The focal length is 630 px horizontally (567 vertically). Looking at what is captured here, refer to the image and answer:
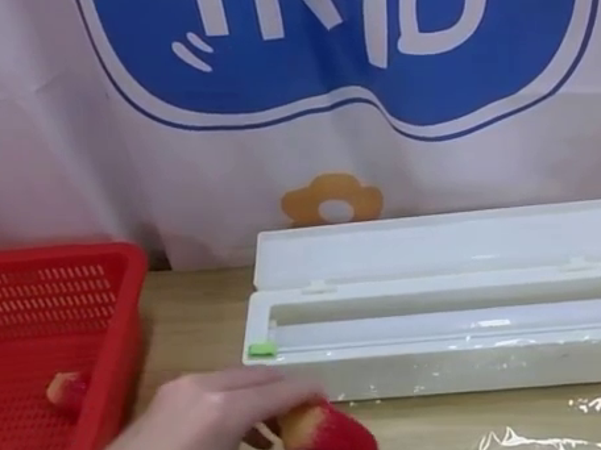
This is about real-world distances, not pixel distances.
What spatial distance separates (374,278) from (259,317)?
104 mm

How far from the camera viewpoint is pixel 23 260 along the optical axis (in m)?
0.62

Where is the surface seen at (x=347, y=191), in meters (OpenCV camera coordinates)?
(0.046, -0.035, 0.629)

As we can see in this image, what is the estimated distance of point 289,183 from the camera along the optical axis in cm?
61.6

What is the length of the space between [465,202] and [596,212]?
0.412 ft

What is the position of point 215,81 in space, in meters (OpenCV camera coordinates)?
(-0.066, -0.124, 0.539)

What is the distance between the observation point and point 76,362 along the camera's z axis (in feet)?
2.03

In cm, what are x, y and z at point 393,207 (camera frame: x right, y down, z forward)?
(9.2, -1.9, 63.5)

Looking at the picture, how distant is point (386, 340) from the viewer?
0.52 m

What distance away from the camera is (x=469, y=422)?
492 mm

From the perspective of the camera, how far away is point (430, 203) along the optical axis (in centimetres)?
63.1

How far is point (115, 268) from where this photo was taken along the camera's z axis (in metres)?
0.60

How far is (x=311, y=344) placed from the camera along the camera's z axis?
0.53 m

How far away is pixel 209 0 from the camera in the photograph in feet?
1.62
